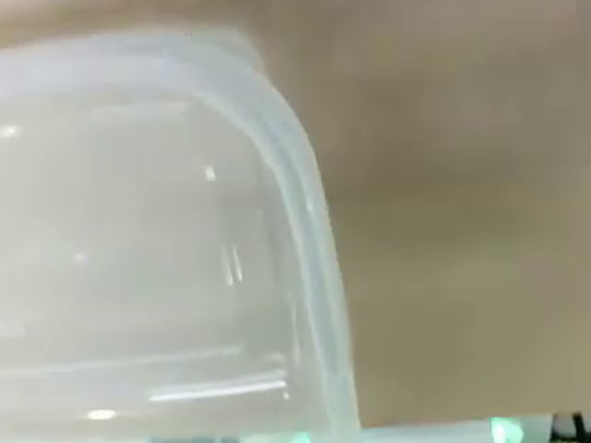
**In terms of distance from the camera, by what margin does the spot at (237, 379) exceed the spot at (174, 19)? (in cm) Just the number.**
7.6

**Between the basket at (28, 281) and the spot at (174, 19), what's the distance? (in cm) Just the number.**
13.0

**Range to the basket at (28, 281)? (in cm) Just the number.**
27.3

